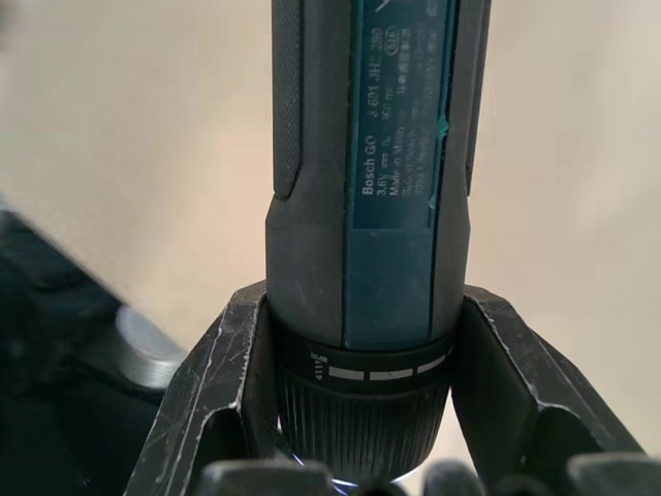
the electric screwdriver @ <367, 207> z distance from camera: 6 cm
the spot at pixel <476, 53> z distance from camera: 6 cm
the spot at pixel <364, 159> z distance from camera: 6 cm
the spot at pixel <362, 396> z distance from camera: 7 cm
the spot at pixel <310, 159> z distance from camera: 6 cm
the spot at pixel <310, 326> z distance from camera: 7 cm
